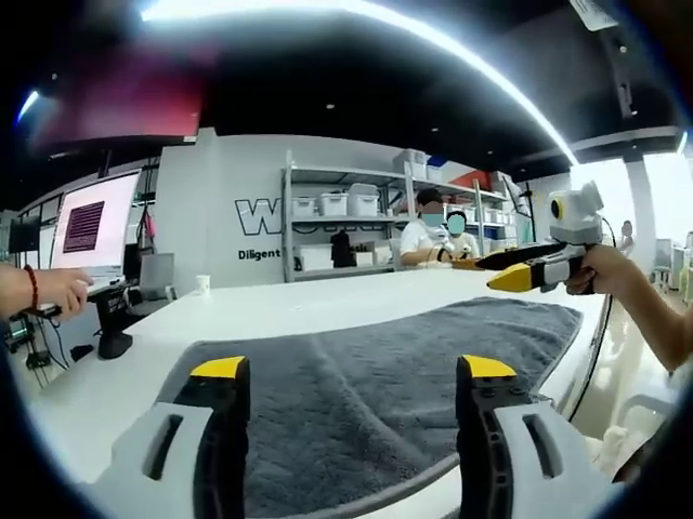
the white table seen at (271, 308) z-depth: 624 mm
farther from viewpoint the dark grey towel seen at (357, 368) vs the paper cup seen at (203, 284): The paper cup
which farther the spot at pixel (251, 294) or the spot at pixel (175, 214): The spot at pixel (175, 214)
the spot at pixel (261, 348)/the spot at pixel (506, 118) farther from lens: The spot at pixel (506, 118)
